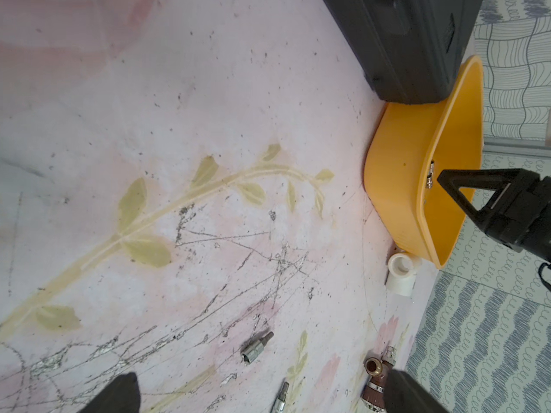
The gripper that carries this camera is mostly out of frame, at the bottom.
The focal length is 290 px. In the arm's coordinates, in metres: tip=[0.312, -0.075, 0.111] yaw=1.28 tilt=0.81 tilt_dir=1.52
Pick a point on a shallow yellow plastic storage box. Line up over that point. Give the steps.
Shallow yellow plastic storage box: pixel (430, 132)
Where the gripper would land: (137, 286)
Offset right in the picture ≈ 0.240 m
Offset up in the picture ≈ 0.073 m
Picture right, in the arm's axes = (cos(yaw), sin(yaw)) = (cos(1.28), sin(1.28)) = (0.287, 0.958)
Picture up, in the arm's axes = (-sin(yaw), cos(yaw)) = (-0.958, 0.287)
Move = offset right * picture right + offset up * picture up = 0.240 * (0.287, 0.958) + 0.073 * (-0.958, 0.287) = (-0.001, 0.251) m
Goal = tip + move = (0.312, -0.075) + (-0.001, 0.251) = (0.311, 0.176) m
Distance to move = sqrt((-0.001)^2 + 0.251^2) = 0.251 m
Lined up to begin with (within 0.02 m)? 0.251 >= 0.02, so no
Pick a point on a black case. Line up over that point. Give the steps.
Black case: pixel (404, 15)
Where the gripper would land: (137, 286)
Offset right in the picture ≈ 0.158 m
Offset up in the picture ≈ 0.139 m
Picture right, in the arm's axes = (cos(yaw), sin(yaw)) = (cos(1.28), sin(1.28)) = (0.287, 0.958)
Picture up, in the arm's axes = (-sin(yaw), cos(yaw)) = (-0.958, 0.287)
Move = offset right * picture right + offset up * picture up = 0.158 * (0.287, 0.958) + 0.139 * (-0.958, 0.287) = (-0.088, 0.191) m
Goal = tip + move = (0.312, -0.075) + (-0.088, 0.191) = (0.224, 0.116) m
Distance to move = sqrt((-0.088)^2 + 0.191^2) = 0.210 m
Lined up to begin with (within 0.02 m)? 0.210 >= 0.02, so no
